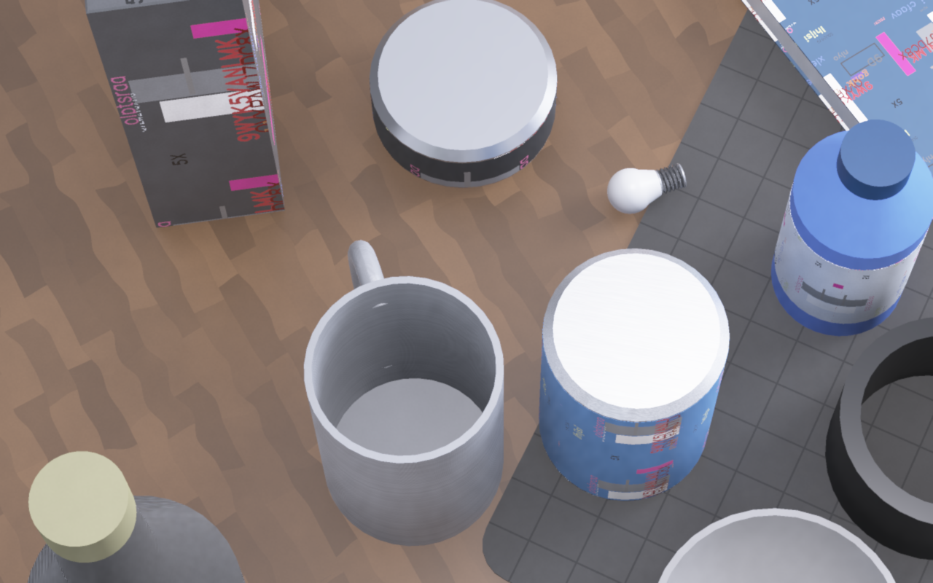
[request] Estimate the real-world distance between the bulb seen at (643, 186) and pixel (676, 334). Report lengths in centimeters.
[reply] About 14.1 centimeters
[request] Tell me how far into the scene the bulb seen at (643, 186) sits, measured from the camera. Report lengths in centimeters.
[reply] About 105.2 centimeters
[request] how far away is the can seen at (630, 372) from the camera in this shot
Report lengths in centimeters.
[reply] About 92.0 centimeters
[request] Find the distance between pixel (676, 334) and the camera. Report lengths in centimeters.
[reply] About 92.6 centimeters
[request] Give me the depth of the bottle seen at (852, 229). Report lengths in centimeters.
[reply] About 95.7 centimeters
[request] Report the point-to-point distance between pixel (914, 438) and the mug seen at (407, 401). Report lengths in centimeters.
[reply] About 22.2 centimeters
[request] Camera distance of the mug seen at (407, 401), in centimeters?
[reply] About 103.0 centimeters
